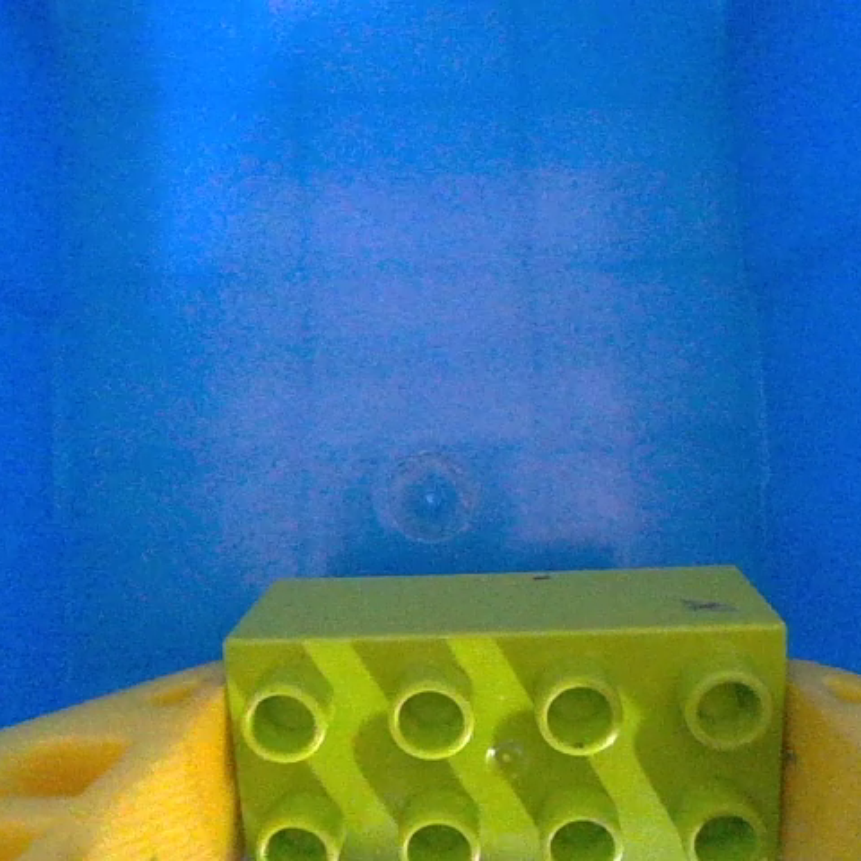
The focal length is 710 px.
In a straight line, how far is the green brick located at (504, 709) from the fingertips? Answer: 1.1 cm
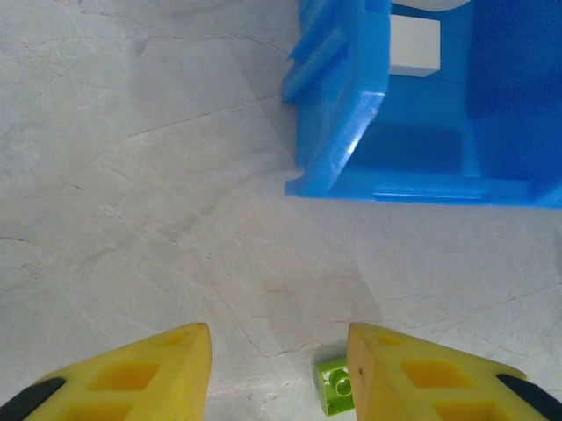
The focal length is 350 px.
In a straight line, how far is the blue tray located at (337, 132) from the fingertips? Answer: 8.3 cm
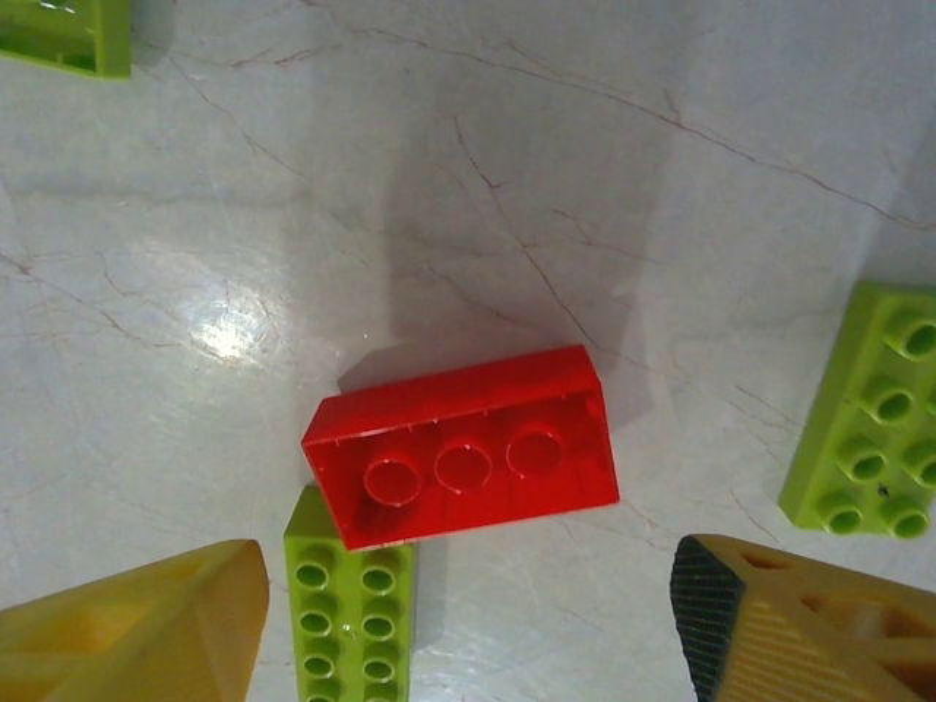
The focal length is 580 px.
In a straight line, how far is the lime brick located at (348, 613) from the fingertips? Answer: 7.0 cm
